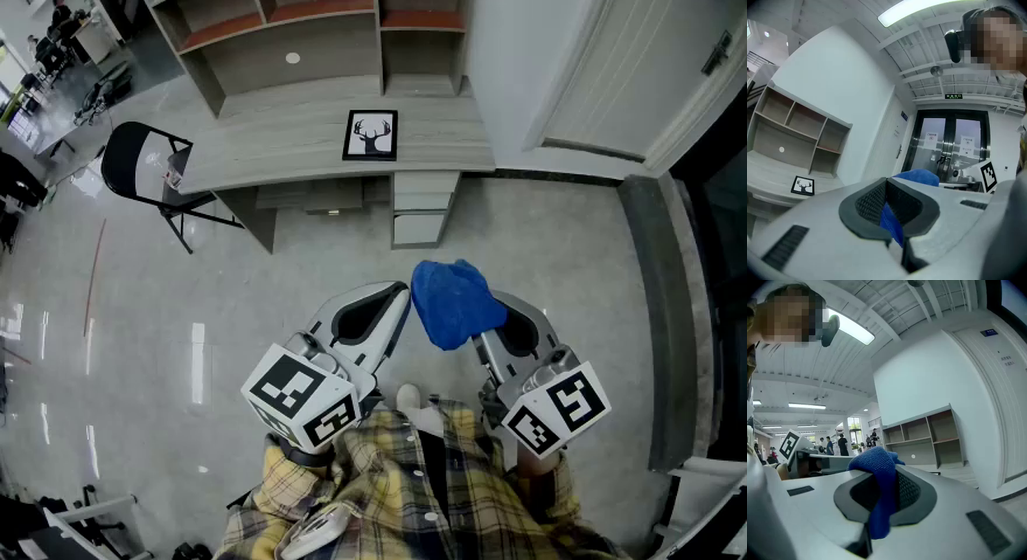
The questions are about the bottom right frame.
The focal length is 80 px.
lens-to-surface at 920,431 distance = 94.6 centimeters
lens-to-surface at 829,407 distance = 324.8 centimeters
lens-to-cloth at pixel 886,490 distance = 7.9 centimeters
